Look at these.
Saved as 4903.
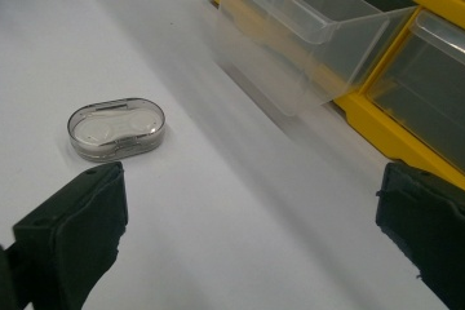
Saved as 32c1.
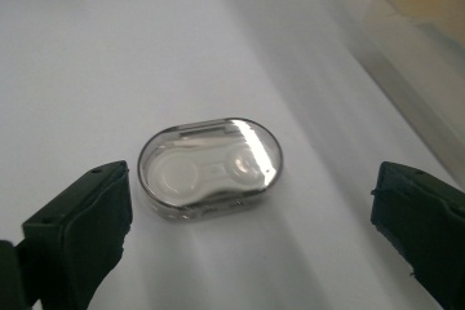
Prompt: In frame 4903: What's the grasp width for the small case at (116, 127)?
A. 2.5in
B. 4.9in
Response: A

